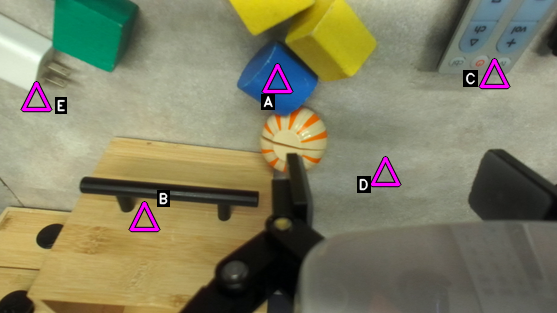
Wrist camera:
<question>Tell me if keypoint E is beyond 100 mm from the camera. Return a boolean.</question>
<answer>True</answer>
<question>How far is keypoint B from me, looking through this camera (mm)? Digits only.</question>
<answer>241</answer>
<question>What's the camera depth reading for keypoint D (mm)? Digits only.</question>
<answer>326</answer>
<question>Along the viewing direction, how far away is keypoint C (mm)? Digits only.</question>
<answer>209</answer>
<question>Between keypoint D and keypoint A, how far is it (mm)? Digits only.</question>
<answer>177</answer>
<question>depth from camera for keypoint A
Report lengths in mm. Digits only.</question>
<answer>207</answer>
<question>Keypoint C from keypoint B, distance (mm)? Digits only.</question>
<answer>270</answer>
